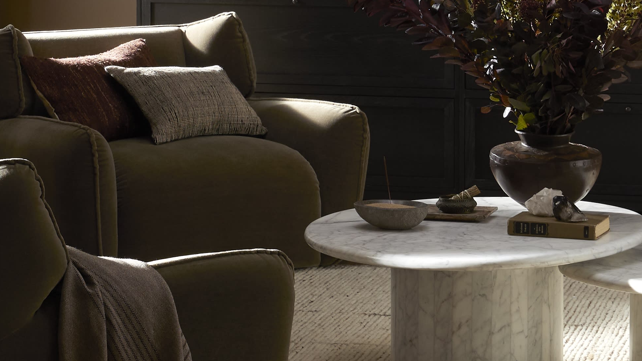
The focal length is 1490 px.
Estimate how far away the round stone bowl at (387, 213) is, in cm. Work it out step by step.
Opposite edges: (354, 208), (427, 214)
Real span ≈ 18.8 cm
Span in the image = √((427 − 354)² + (214 − 208)²) = 73 px
Depth = focal length × real span / span in the image = 1490 × 18.8 / 73 = 383.7 cm
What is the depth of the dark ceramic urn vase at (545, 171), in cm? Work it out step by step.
Opposite edges: (489, 164), (601, 164)
Real span ≈ 29.5 cm
Span in the image = 601 − 489 = 112 px
Depth = focal length × real span / span in the image = 1490 × 29.5 / 112 = 392.5 cm
